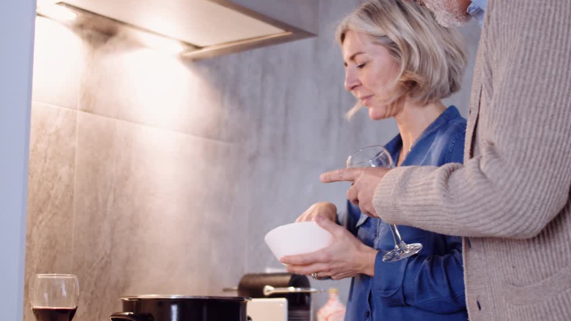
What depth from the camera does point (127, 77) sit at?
197 cm

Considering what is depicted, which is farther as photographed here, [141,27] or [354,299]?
[141,27]

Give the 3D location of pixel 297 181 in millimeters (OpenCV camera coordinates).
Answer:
(42, 75, 2492)

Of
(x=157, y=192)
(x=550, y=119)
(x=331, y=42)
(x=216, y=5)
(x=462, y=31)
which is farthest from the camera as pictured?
(x=462, y=31)

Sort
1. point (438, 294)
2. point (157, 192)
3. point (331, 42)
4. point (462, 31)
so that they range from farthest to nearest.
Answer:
point (462, 31)
point (331, 42)
point (157, 192)
point (438, 294)

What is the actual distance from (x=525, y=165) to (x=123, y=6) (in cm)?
117

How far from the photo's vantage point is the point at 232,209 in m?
2.24

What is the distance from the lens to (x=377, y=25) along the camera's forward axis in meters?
1.58

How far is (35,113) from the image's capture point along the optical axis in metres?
1.73

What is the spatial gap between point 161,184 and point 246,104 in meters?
0.44

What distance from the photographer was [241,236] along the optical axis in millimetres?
2259

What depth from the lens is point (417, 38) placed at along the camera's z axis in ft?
5.04

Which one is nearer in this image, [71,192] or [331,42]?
[71,192]

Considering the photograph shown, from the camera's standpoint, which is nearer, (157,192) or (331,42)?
(157,192)

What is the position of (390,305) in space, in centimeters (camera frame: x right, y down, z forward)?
(20, 28, 136)

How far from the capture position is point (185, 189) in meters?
2.10

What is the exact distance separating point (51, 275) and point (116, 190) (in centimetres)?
64

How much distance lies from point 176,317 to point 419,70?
0.72 metres

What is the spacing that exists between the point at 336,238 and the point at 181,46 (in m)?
0.91

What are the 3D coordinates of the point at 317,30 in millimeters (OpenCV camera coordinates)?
(84, -343, 1863)

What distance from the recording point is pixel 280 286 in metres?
2.00

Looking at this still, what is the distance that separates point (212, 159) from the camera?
219 cm

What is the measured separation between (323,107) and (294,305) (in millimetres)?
896
